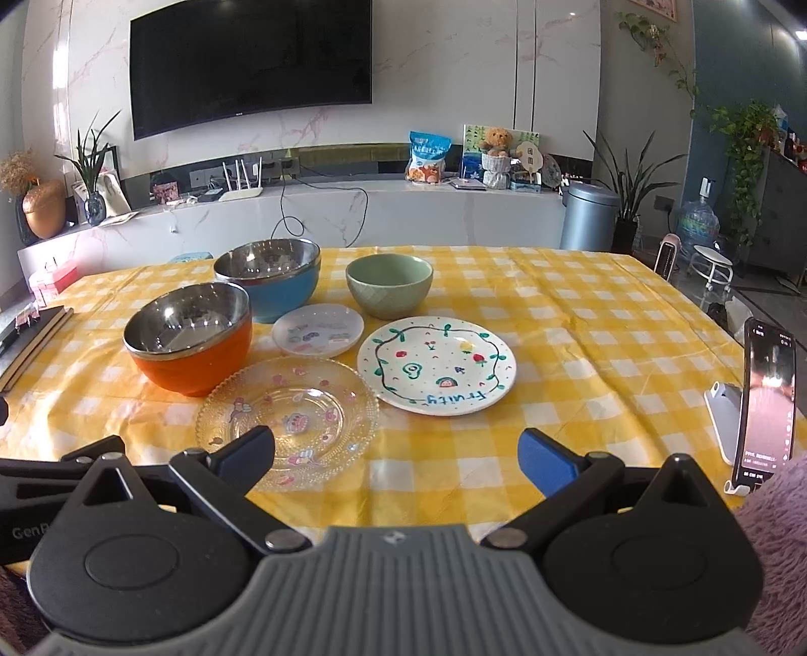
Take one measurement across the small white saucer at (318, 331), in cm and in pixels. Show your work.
Real size ≈ 9.9 cm
Edge pixels: (273, 326), (363, 333)
Size in the image = sqrt((363 - 273)^2 + (333 - 326)^2) = 90 px
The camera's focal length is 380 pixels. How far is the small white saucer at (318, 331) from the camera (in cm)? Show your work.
Depth = focal length * real size / size in the image = 380 * 9.9 / 90 = 41.8 cm
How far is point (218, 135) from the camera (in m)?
1.506
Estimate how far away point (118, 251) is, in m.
1.497
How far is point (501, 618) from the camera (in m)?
0.038
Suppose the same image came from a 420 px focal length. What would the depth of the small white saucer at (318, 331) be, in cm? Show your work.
Depth = focal length * real size / size in the image = 420 * 9.9 / 90 = 46.2 cm
